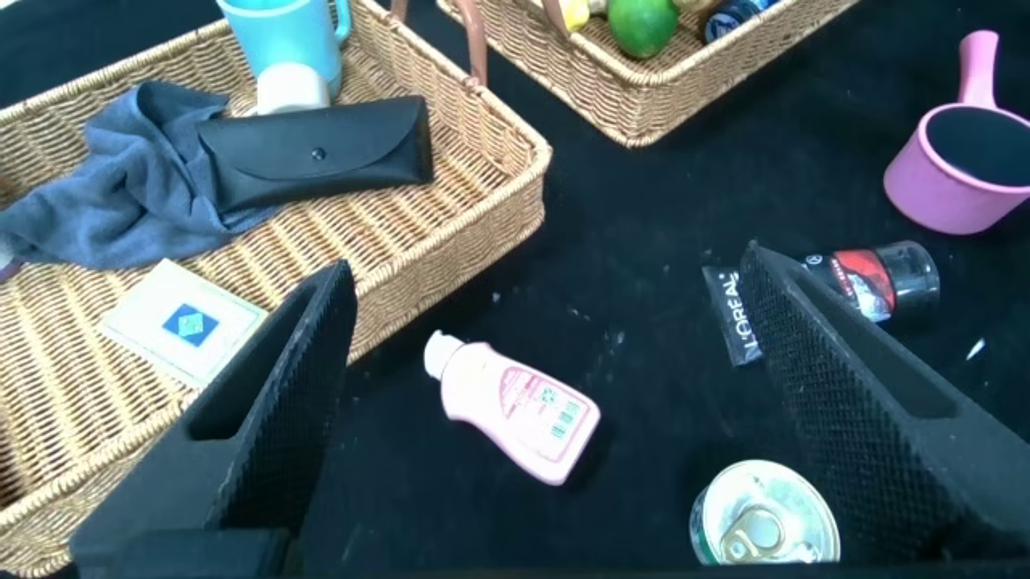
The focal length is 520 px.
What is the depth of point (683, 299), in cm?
36.7
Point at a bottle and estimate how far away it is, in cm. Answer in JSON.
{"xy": [538, 418], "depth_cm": 29.6}
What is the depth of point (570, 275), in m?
0.380
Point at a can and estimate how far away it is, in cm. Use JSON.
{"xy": [763, 521], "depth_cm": 26.2}
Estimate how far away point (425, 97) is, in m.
0.446
